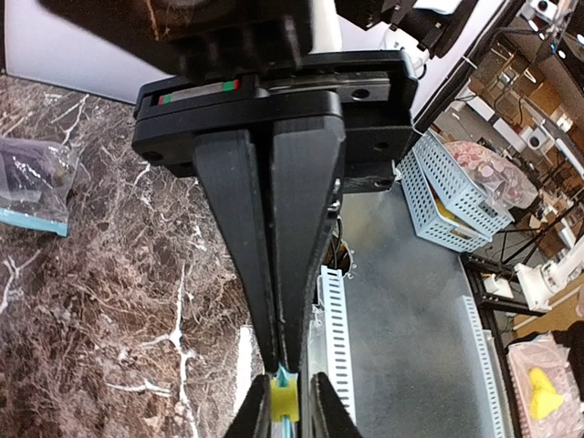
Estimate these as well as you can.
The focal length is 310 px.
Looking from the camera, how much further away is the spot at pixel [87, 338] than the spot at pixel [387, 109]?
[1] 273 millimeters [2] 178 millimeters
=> 2
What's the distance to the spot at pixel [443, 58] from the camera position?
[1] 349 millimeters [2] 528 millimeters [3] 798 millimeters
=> 2
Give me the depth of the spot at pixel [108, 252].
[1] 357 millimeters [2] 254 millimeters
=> 1
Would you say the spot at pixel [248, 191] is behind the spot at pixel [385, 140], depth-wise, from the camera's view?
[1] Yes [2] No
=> 2
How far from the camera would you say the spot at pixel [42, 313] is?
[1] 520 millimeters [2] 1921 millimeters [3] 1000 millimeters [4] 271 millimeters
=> 4
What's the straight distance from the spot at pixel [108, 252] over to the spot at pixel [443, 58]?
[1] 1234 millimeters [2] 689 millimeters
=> 2
